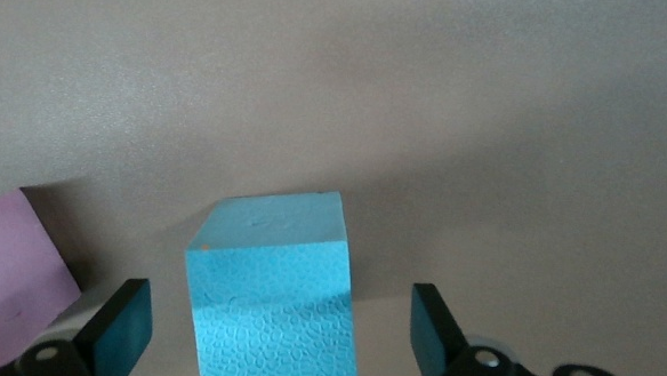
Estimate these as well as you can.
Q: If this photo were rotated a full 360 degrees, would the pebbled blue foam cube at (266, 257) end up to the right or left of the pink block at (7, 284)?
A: right
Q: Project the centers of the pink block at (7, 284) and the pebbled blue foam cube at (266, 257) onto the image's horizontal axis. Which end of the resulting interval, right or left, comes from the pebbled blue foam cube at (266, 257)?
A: right
